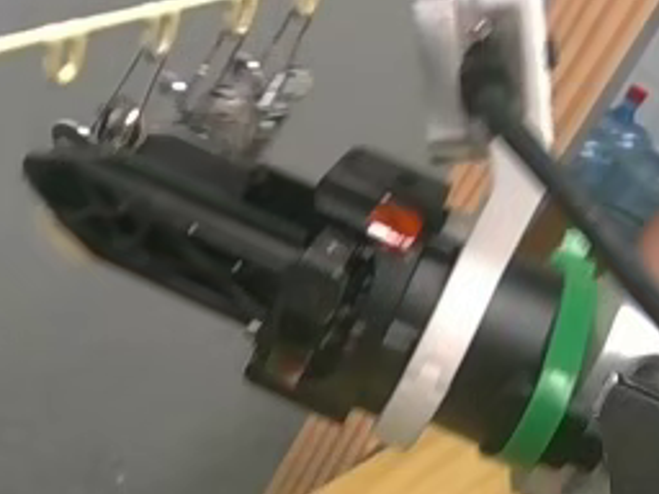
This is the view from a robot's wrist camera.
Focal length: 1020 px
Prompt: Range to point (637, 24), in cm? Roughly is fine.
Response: 68

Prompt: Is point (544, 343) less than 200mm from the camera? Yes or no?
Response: no

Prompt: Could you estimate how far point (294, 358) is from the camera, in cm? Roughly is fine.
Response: 24

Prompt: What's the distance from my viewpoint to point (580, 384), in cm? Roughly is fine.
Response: 24

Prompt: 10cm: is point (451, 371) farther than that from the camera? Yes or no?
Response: yes

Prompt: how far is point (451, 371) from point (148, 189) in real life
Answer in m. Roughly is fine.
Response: 0.08

